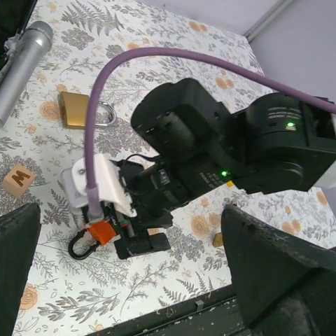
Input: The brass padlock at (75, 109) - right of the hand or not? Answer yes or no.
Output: no
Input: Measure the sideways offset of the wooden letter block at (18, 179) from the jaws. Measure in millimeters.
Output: Approximately 145 millimeters left.
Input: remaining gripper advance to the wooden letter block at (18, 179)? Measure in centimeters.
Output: About 15.9 centimeters along the axis.
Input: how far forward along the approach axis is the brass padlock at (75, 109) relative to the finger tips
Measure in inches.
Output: Around 12.5 inches to go.
